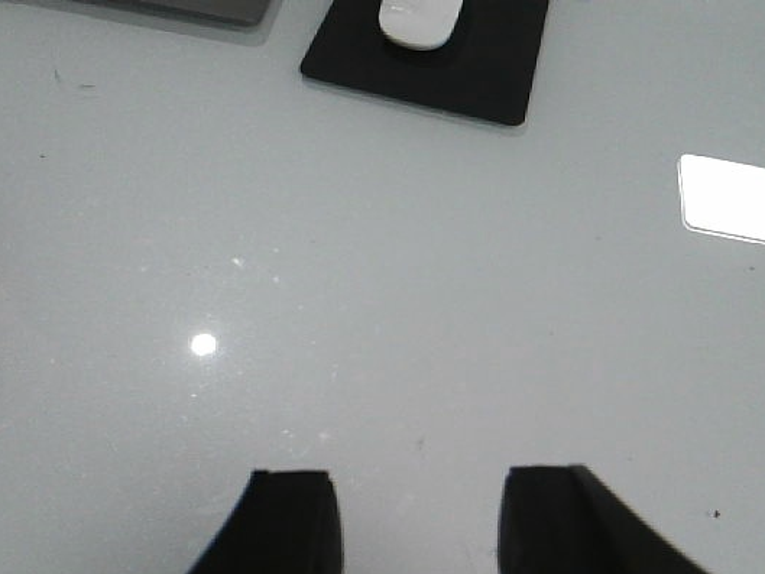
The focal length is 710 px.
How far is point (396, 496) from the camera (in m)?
0.341
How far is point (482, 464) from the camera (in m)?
0.355
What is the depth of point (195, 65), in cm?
50.0
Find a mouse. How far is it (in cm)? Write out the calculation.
Location: (418, 25)
Opposite edges: (379, 25), (454, 25)
Apparent span = 454 − 379 = 75 px
Actual span ≈ 5.5 cm
Distance = focal length × actual span / apparent span = 710 × 5.5 / 75 = 52.1 cm
